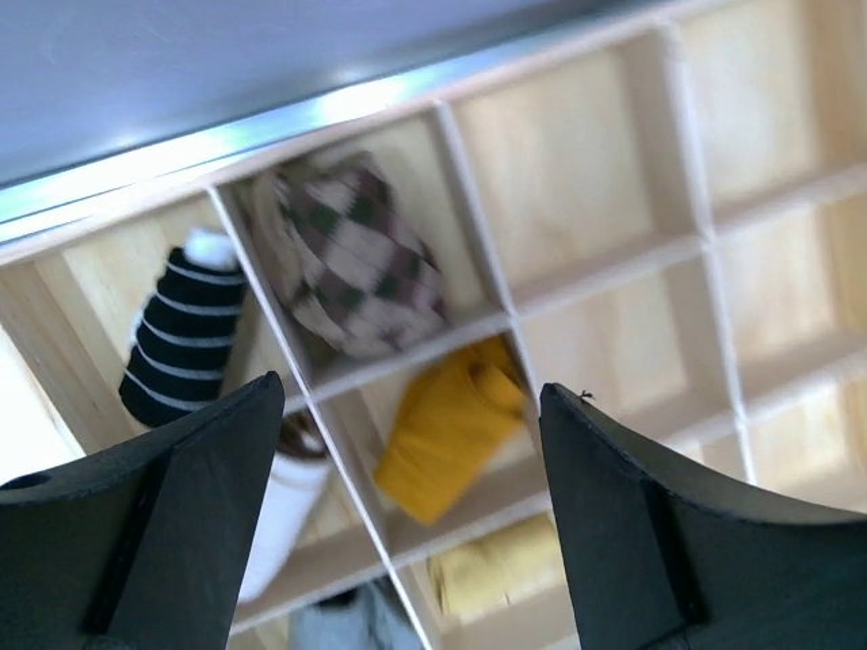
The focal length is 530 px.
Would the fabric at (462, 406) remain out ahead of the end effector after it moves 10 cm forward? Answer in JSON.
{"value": false}
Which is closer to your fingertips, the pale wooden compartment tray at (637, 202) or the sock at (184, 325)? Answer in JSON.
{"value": "sock"}
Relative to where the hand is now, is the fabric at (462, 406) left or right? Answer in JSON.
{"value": "right"}
